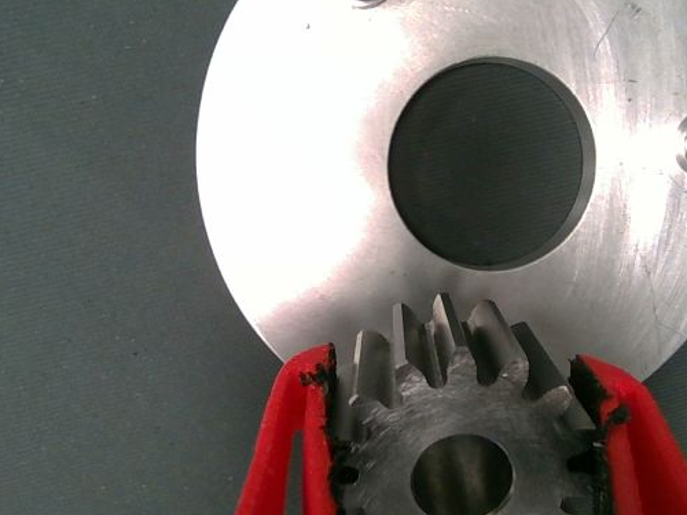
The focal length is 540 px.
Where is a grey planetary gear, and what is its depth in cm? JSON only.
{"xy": [466, 434], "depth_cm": 8.0}
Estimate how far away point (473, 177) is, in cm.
13.0
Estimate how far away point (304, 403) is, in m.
0.082
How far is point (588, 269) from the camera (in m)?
0.129
